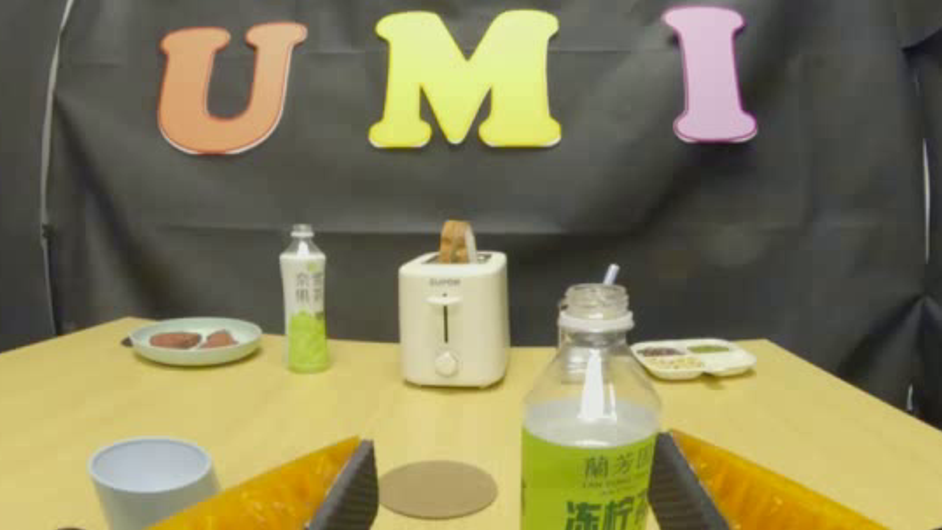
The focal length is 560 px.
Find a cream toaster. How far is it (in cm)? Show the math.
Pixel: (455, 341)
Edge pixels: (399, 319), (507, 319)
Apparent size = 507 - 399 = 108 px
Physical size ~ 13.1 cm
Distance from the camera = focal length * physical size / apparent size = 560 * 13.1 / 108 = 67.9 cm
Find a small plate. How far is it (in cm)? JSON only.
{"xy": [236, 350], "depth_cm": 70.4}
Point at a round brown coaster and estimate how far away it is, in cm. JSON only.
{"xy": [430, 490], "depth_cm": 39.3}
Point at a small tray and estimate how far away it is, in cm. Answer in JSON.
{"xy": [680, 359], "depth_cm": 74.1}
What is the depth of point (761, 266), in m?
0.925
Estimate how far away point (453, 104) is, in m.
0.961
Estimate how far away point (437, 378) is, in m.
0.653
